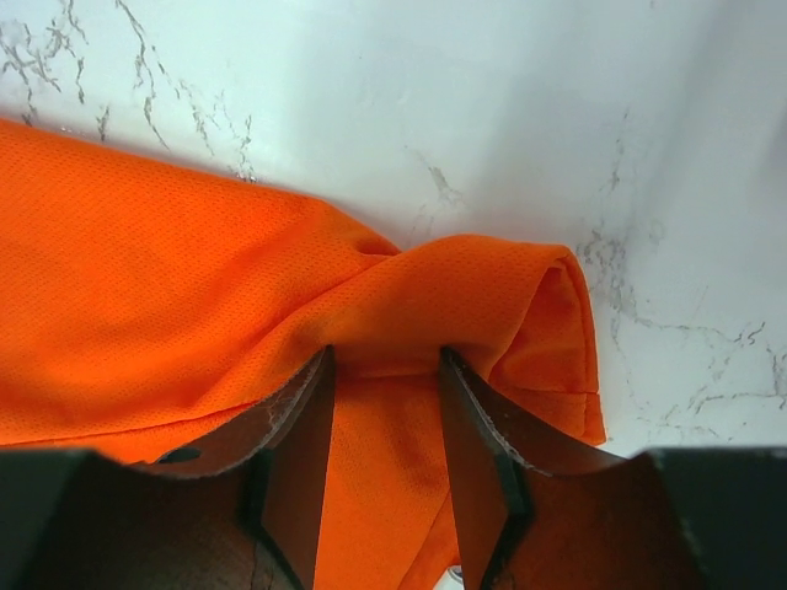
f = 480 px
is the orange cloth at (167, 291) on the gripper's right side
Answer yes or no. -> no
